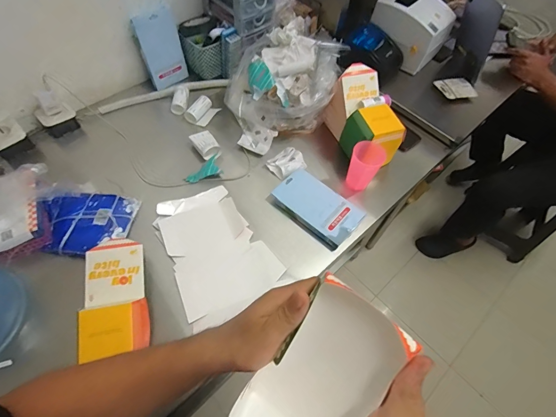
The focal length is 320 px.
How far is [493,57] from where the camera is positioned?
118.5cm

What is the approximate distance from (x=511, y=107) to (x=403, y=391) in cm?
181.2

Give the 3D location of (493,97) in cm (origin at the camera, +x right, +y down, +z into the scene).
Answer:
(67.2, -34.8, 101.5)

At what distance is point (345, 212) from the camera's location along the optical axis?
0.772 meters

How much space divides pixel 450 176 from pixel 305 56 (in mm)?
1425

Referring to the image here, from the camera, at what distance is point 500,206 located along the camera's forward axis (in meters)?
1.437

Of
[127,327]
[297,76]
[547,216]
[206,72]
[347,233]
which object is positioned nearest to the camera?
[127,327]

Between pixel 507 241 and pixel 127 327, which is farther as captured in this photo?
pixel 507 241

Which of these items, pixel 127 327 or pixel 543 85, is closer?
pixel 127 327

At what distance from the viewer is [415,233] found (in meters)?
1.676

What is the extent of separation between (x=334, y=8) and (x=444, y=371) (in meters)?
1.463

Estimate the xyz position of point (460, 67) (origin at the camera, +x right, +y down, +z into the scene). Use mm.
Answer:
(642, -497, 1142)

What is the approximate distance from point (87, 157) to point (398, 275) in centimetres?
138.3

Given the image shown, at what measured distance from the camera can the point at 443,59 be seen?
3.823 ft

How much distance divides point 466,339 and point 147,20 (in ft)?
5.544

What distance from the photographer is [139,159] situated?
877 mm

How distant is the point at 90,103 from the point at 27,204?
1.324 ft

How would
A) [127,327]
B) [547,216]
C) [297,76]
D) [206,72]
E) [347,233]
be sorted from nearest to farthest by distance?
[127,327] → [347,233] → [297,76] → [206,72] → [547,216]

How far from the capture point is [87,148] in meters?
0.874

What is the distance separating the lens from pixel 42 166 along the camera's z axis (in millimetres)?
623

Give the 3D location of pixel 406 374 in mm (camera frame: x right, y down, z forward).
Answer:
(107, 138, 270)

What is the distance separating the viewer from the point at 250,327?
31.6 cm
